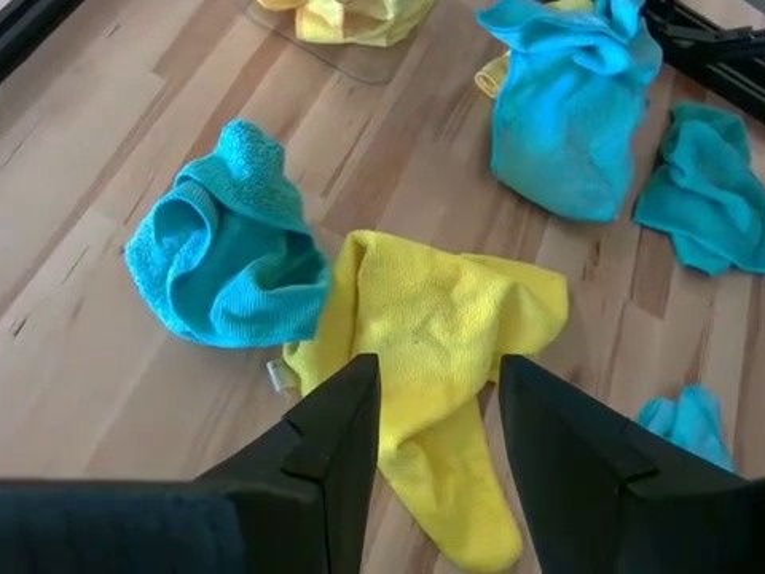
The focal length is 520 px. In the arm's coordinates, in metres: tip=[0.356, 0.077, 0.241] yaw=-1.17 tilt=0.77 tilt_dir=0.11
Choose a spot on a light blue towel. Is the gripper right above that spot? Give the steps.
Light blue towel: at (584, 64)
Where the gripper would land: (313, 460)
Offset right in the image ≈ 0.206 m
Offset up in the image ≈ 0.324 m
Image right, in the arm's axes = (cos(yaw), sin(yaw)) = (cos(-1.17), sin(-1.17)) = (0.390, -0.921)
Image up, in the arm's axes = (-sin(yaw), cos(yaw)) = (0.921, 0.390)
Move = offset right × image right + offset up × image up = 0.206 × (0.390, -0.921) + 0.324 × (0.921, 0.390) = (0.379, -0.063) m
Goal = tip + move = (0.356, 0.077) + (0.379, -0.063) = (0.735, 0.014) m
Distance to move = √(0.379² + (-0.063)²) = 0.384 m
Lined up (within 0.02 m)? 0.384 ≥ 0.02, so no
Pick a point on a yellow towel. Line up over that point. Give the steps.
Yellow towel: at (439, 310)
Where the gripper would land: (313, 460)
Offset right in the image ≈ 0.072 m
Offset up in the image ≈ 0.094 m
Image right, in the arm's axes = (cos(yaw), sin(yaw)) = (cos(-1.17), sin(-1.17)) = (0.390, -0.921)
Image up, in the arm's axes = (-sin(yaw), cos(yaw)) = (0.921, 0.390)
Move = offset right × image right + offset up × image up = 0.072 × (0.390, -0.921) + 0.094 × (0.921, 0.390) = (0.115, -0.030) m
Goal = tip + move = (0.356, 0.077) + (0.115, -0.030) = (0.471, 0.047) m
Distance to move = √(0.115² + (-0.030)²) = 0.119 m
Lined up already (within 0.02 m)? 0.119 ≥ 0.02, so no
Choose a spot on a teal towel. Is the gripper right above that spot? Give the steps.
Teal towel: at (227, 263)
Where the gripper would land: (313, 460)
Offset right in the image ≈ -0.063 m
Offset up in the image ≈ 0.105 m
Image right, in the arm's axes = (cos(yaw), sin(yaw)) = (cos(-1.17), sin(-1.17)) = (0.390, -0.921)
Image up, in the arm's axes = (-sin(yaw), cos(yaw)) = (0.921, 0.390)
Move = offset right × image right + offset up × image up = -0.063 × (0.390, -0.921) + 0.105 × (0.921, 0.390) = (0.072, 0.099) m
Goal = tip + move = (0.356, 0.077) + (0.072, 0.099) = (0.428, 0.176) m
Distance to move = √(0.072² + 0.099²) = 0.122 m
Lined up (within 0.02 m)? 0.122 ≥ 0.02, so no
